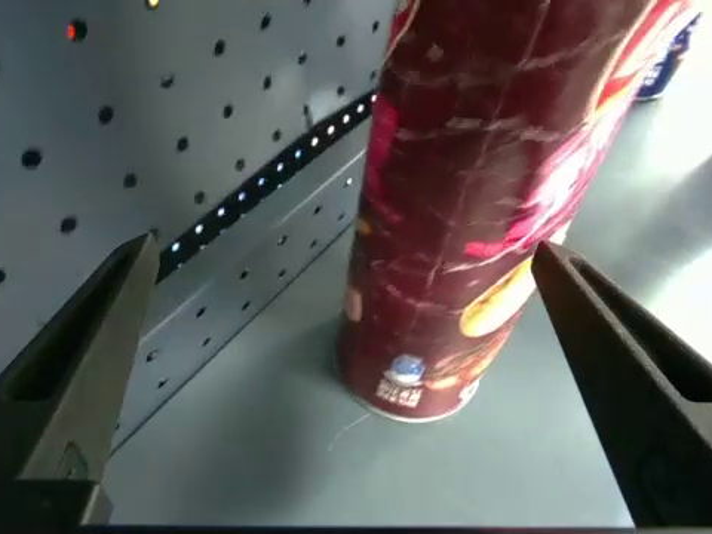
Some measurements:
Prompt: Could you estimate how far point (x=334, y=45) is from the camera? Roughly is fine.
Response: Approx. 0.21 m.

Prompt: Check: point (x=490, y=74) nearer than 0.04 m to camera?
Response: No.

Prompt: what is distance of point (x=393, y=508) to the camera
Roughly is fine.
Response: Approx. 0.19 m.

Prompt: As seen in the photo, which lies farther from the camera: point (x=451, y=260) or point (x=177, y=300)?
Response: Point (x=177, y=300).

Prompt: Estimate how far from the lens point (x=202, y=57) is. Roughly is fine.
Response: Approx. 0.15 m.

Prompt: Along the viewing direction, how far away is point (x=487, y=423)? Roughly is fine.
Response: Approx. 0.22 m.

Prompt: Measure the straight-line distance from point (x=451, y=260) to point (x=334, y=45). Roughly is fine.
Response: Approx. 0.13 m.

